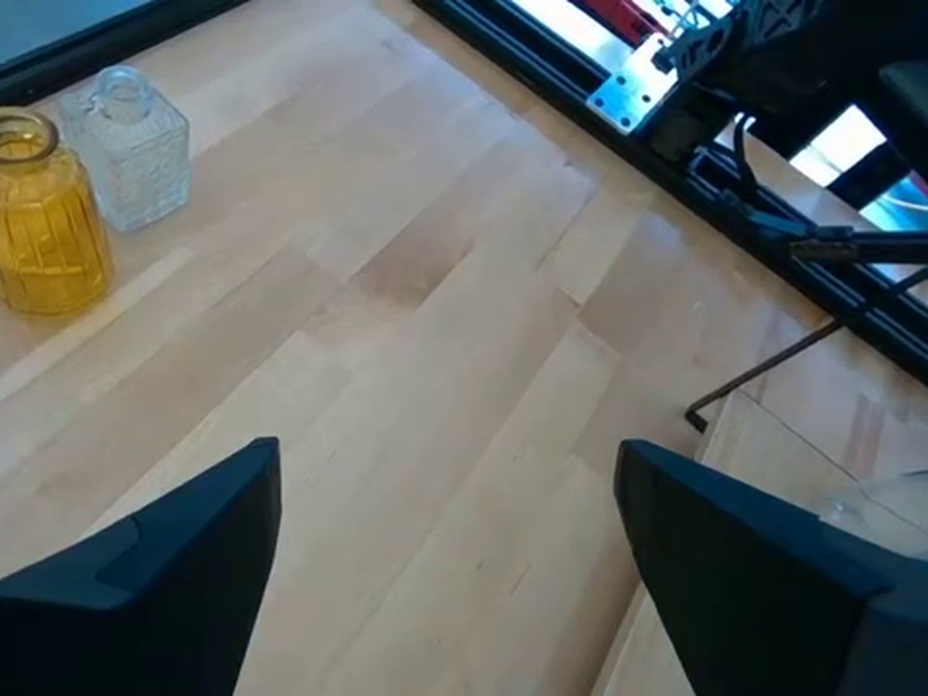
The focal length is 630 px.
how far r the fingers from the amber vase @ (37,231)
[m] About 0.278 m.
